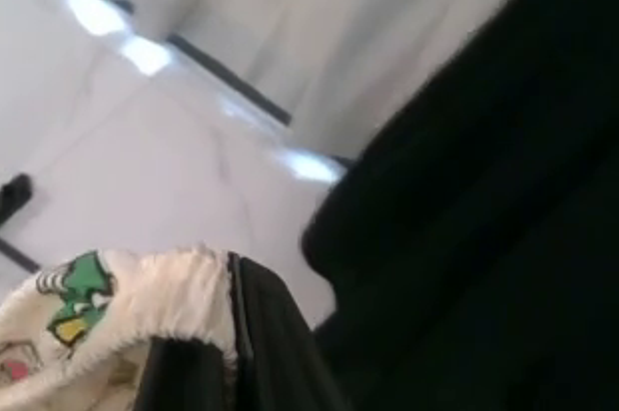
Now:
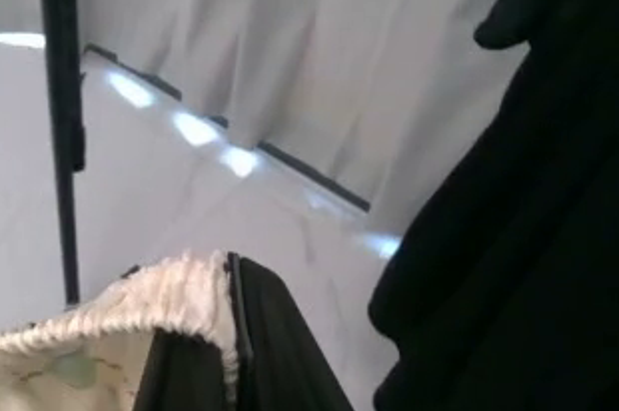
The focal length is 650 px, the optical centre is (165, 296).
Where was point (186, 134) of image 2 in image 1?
[85, 21]
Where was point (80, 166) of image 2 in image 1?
out of view
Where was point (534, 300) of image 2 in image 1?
[565, 254]
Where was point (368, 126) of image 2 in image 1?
[294, 26]
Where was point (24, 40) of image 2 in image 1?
out of view
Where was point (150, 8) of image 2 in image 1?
out of view
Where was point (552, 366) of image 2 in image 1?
[586, 344]
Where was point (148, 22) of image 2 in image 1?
out of view
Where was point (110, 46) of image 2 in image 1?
out of view
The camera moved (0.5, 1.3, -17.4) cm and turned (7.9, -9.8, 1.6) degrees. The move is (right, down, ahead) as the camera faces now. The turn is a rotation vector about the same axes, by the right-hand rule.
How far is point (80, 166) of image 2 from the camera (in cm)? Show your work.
Match in image 1: out of view, so can't triangulate
Estimated depth ≈ 87.7 cm
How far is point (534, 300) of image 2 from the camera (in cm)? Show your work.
Match in image 1: (565, 254)
Lens distortion: small
Without the rotation = (565, 254) rotated by (-7.9, 9.8, -1.6) degrees = (738, 330)
Parallax in x = 738 - 534 = 204 px
Pixels from centre = 738 - 165 = 573 px
Depth = (focal length · move right - pixels from centre · move ahead) / parallax = (650 · 0.5 - 573 · (-17.4)) / 204 = (325 - (-9970.2)) / 204 = 10295.2 / 204 = 50.5 cm
